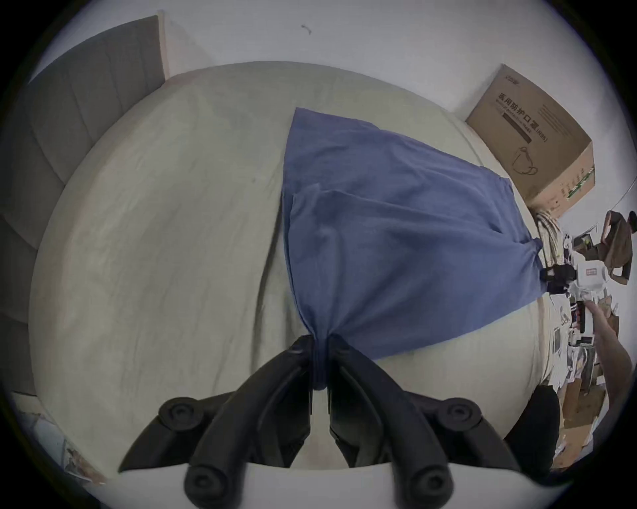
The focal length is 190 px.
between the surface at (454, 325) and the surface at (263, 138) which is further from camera the surface at (263, 138)
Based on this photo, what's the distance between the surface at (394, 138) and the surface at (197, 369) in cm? 39 cm
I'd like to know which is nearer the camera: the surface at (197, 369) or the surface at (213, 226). the surface at (197, 369)
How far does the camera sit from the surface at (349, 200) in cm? 19 cm
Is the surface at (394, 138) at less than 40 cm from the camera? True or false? true
